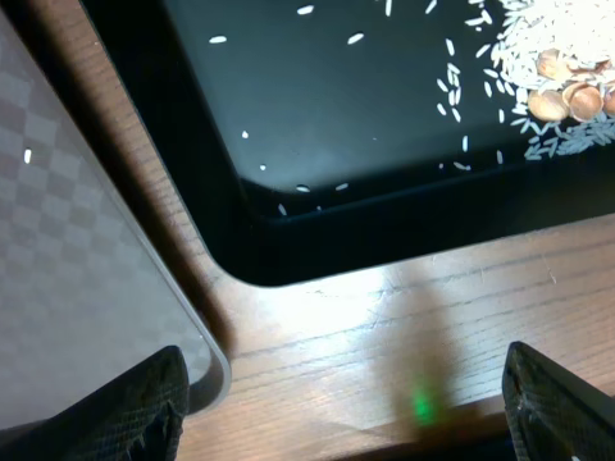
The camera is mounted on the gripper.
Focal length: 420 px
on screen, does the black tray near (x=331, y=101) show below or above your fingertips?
Above.
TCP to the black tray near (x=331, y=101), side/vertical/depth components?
3 mm to the left, 46 mm up and 113 mm forward.
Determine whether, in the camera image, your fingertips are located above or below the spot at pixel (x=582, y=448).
Above.
